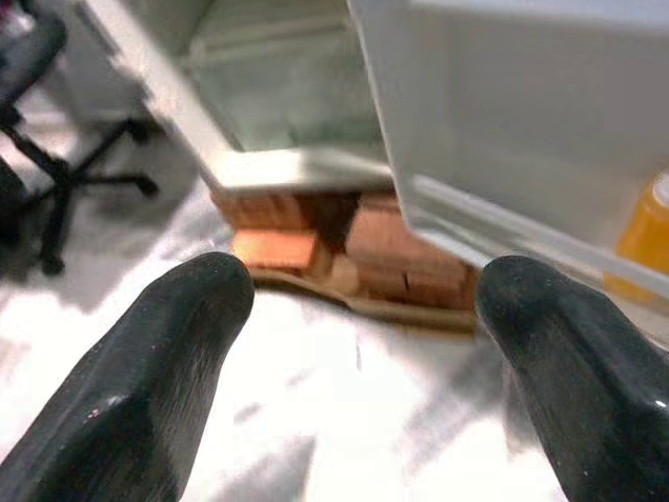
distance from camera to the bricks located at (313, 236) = 959 mm
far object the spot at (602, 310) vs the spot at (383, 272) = the spot at (383, 272)
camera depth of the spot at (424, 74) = 439 mm
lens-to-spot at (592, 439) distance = 63 mm
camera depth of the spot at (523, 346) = 82 mm
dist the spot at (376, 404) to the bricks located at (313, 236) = 378 mm
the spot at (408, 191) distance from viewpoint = 553 mm
